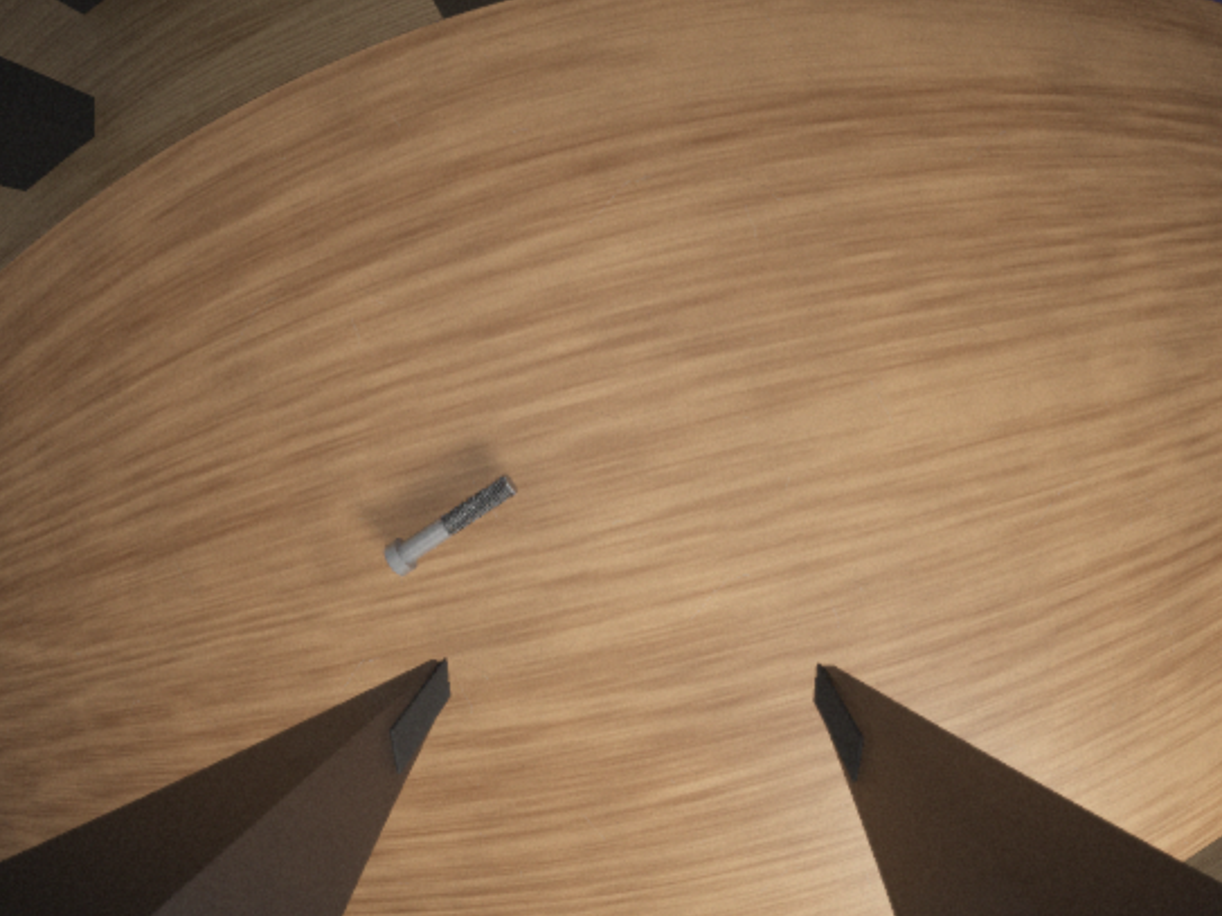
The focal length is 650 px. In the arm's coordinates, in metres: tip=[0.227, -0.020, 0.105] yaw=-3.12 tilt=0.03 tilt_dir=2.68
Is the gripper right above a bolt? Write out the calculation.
Bolt: pixel (446, 525)
Where the gripper would land: (634, 527)
Error right in the image ≈ -0.078 m
Error up in the image ≈ 0.003 m
Image right, in the arm's axes = (cos(yaw), sin(yaw)) = (cos(-3.12), sin(-3.12)) = (-1.000, -0.022)
Image up, in the arm's axes = (-sin(yaw), cos(yaw)) = (0.022, -1.000)
Move = error right × image right + error up × image up = -0.078 × (-1.000, -0.022) + 0.003 × (0.022, -1.000) = (0.078, -0.001) m
Target = tip + move = (0.227, -0.020) + (0.078, -0.001) = (0.305, -0.021) m
Distance to move = √(0.078² + (-0.001)²) = 0.078 m
Lined up (within 0.02 m)? 0.078 ≥ 0.02, so no
